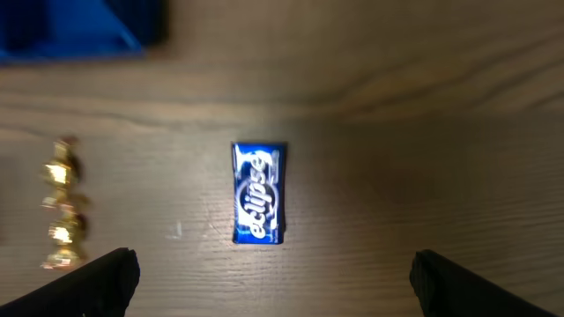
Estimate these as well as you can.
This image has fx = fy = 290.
The distance between the lens and the blue candy pack is 8.4 inches.
The longest side of the blue candy pack is approximately 3.0 inches.
The blue candy pack measures 1.4 inches across.
